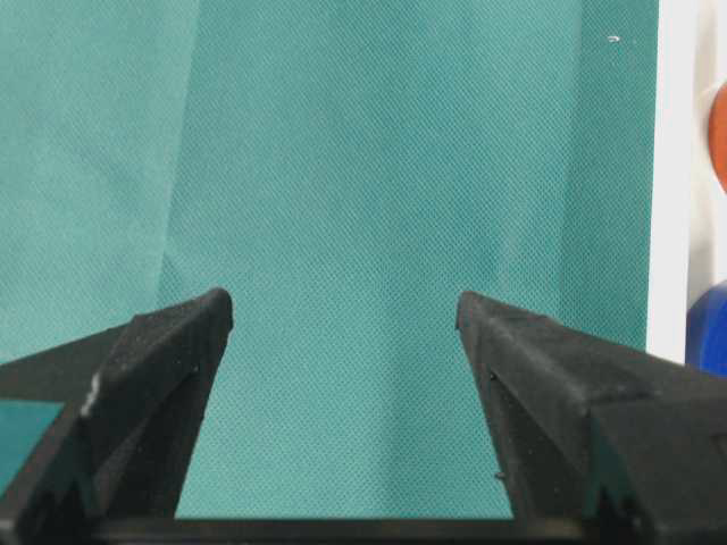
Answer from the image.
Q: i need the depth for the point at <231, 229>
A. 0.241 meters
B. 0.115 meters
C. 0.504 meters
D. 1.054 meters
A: A. 0.241 meters
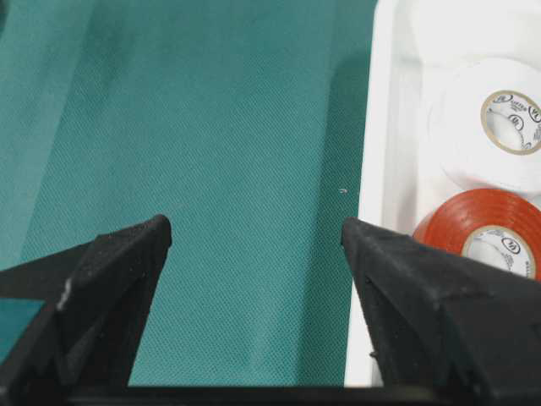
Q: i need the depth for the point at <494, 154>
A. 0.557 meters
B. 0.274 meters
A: B. 0.274 meters
